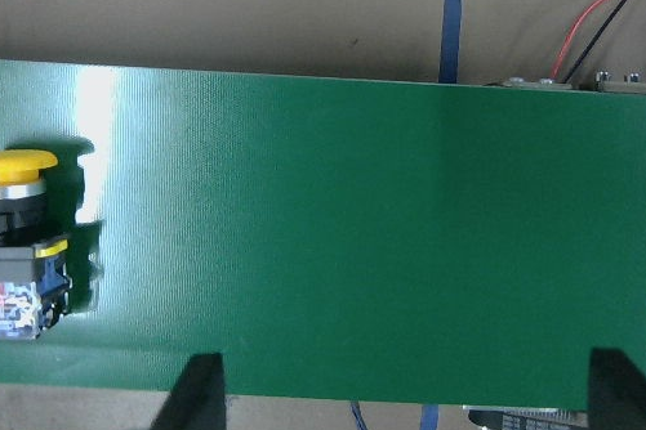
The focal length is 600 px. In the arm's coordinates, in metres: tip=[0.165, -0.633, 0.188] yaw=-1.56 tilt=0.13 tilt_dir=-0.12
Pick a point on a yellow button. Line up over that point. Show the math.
Yellow button: at (8, 168)
Going straight down, the gripper lands at: (380, 278)
Gap right in the image: about -0.161 m
Gap up in the image: about 0.056 m
Image right, in the arm's axes = (cos(yaw), sin(yaw)) = (cos(-1.56), sin(-1.56)) = (0.011, -1.000)
Image up, in the arm's axes = (-sin(yaw), cos(yaw)) = (1.000, 0.011)
Move = gap right * image right + gap up * image up = -0.161 * (0.011, -1.000) + 0.056 * (1.000, 0.011) = (0.054, 0.162) m
Target = tip + move = (0.165, -0.633) + (0.054, 0.162) = (0.219, -0.471) m
Length of the move = sqrt(0.054^2 + 0.162^2) = 0.171 m
Already lined up (within 0.02 m)? 0.171 >= 0.02, so no
